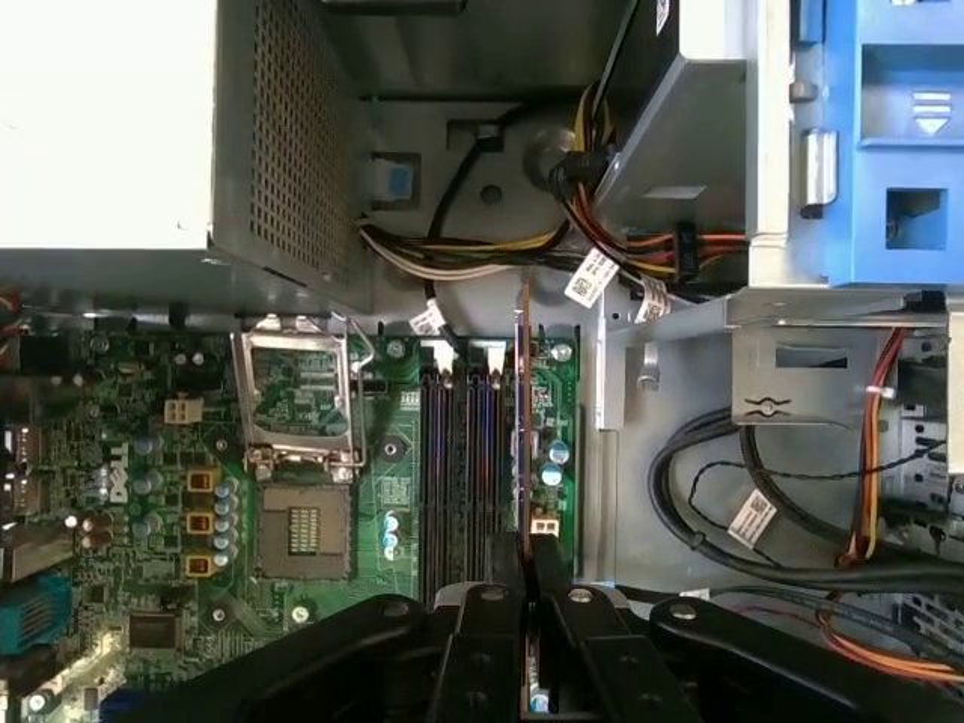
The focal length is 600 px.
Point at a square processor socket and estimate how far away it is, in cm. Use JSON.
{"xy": [303, 520], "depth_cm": 26.0}
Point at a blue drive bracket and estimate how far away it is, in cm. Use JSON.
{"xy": [878, 219], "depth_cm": 10.3}
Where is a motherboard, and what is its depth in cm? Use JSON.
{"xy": [196, 546], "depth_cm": 26.1}
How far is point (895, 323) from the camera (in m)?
0.164
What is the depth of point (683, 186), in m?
0.194
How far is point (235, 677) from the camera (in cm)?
8.4
